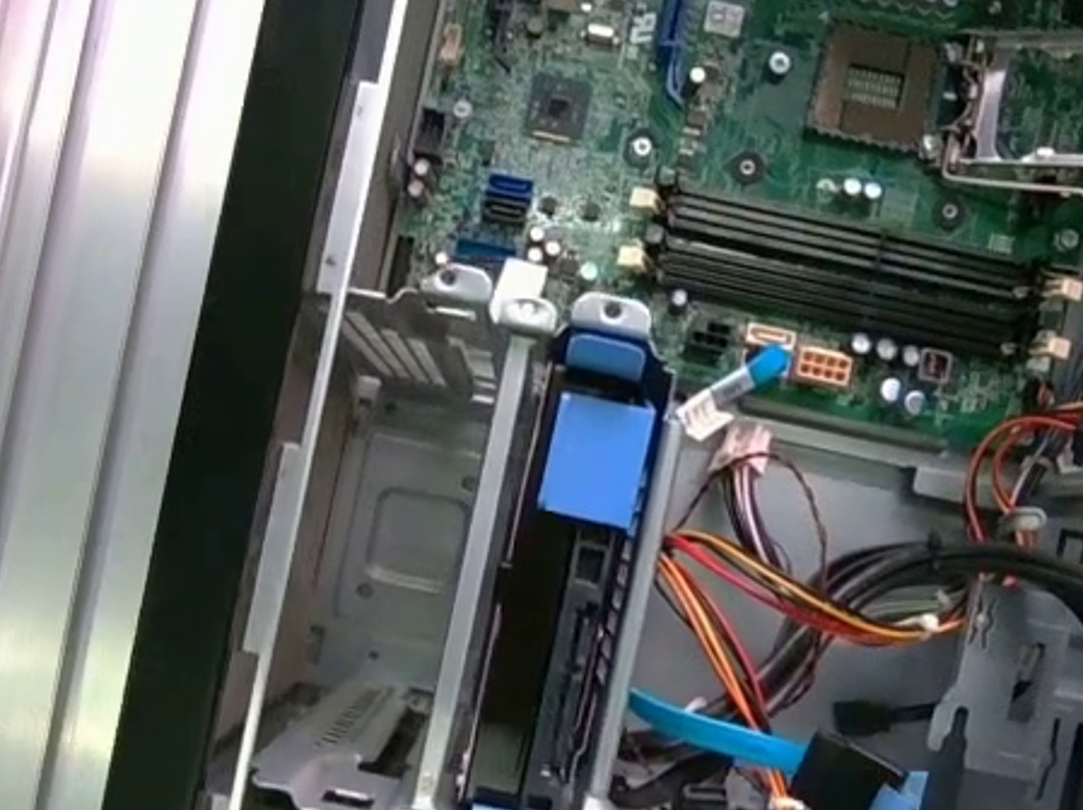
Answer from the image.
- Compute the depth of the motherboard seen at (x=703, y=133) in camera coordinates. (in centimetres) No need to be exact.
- 34 cm
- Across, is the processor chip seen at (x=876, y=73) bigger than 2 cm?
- Yes
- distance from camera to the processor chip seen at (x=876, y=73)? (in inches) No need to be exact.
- 13 in
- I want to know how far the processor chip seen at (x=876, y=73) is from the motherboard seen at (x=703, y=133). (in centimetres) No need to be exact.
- 7 cm
